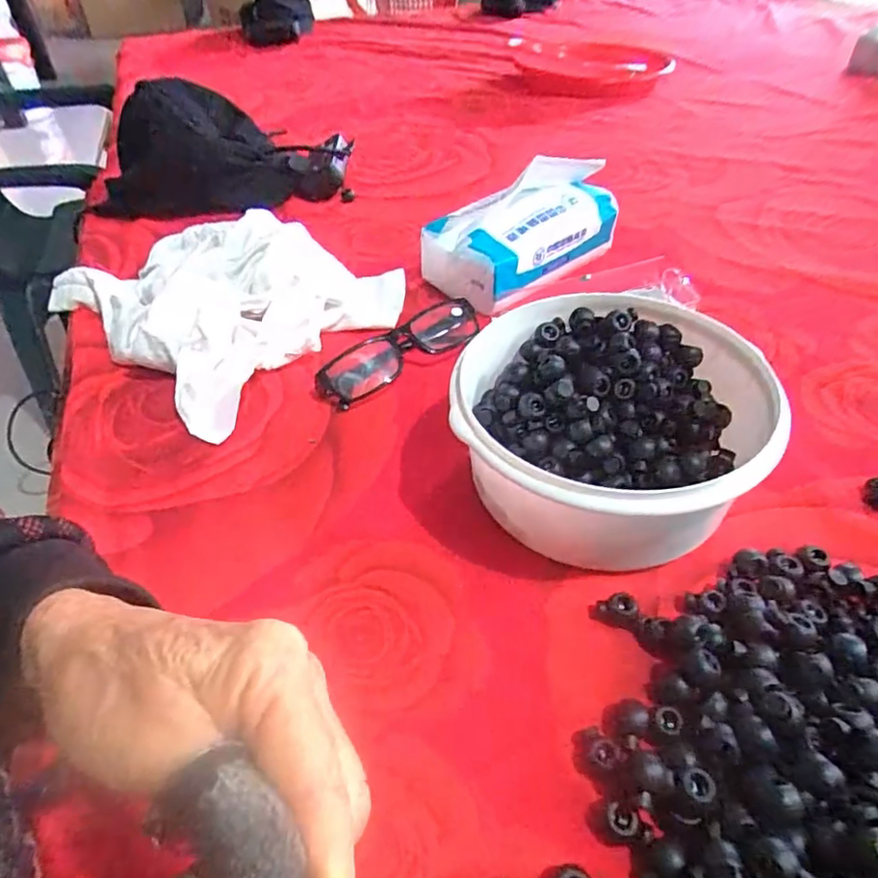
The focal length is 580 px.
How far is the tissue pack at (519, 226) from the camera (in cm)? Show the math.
Opposite edges: (421, 270), (605, 165)
True size ≈ 18.3 cm
Size in pixels = √((605 − 421)² + (270 − 165)²) = 212 px
Depth = focal length × true size / size in pixels = 580 × 18.3 / 212 = 50.1 cm
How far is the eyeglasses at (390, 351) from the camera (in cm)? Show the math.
Opposite edges: (319, 396), (475, 310)
True size ≈ 13.3 cm
Size in pixels = √((475 − 319)² + (396 − 310)²) = 178 px
Depth = focal length × true size / size in pixels = 580 × 13.3 / 178 = 43.3 cm
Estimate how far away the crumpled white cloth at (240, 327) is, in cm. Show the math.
Opposite edges: (181, 422), (404, 271)
True size ≈ 22.6 cm
Size in pixels = √((404 − 181)² + (422 − 271)²) = 269 px
Depth = focal length × true size / size in pixels = 580 × 22.6 / 269 = 48.7 cm
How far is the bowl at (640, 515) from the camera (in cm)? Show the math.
Opposite edges: (449, 426), (791, 426)
True size ≈ 19.3 cm
Size in pixels = 791 − 449 = 342 px
Depth = focal length × true size / size in pixels = 580 × 19.3 / 342 = 32.7 cm
